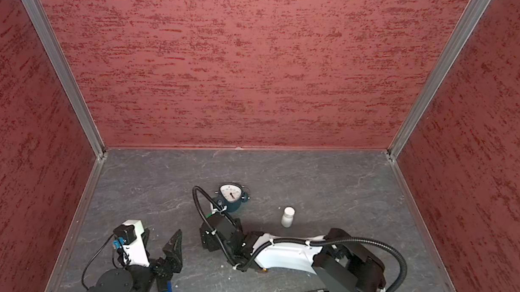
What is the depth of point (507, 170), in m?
0.756
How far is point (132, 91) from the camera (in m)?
1.070
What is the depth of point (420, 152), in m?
1.110
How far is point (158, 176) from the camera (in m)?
1.159
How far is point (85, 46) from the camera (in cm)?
94.4
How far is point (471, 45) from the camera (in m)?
0.872
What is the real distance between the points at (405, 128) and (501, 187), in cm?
44.1
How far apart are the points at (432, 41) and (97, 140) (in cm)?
120.5
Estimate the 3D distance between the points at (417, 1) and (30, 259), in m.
1.278
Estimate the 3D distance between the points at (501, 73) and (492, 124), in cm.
12.6
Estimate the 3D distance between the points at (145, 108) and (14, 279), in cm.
65.7
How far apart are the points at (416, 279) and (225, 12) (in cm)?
94.7
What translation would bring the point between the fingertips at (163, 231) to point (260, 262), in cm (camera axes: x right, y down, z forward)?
21.8, 6.7, -2.1
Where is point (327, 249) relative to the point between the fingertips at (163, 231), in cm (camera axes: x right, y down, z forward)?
32.9, 1.1, -13.5
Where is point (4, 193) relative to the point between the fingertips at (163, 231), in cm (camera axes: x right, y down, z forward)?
-40.8, -8.3, 6.5
